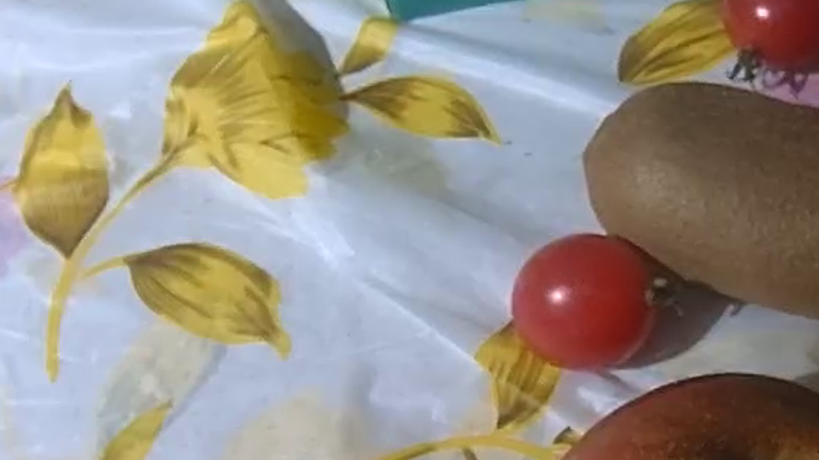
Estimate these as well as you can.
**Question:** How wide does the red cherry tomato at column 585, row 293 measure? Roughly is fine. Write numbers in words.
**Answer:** Twenty-eight millimetres

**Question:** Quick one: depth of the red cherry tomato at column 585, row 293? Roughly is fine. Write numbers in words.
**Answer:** Two hundred thirteen millimetres

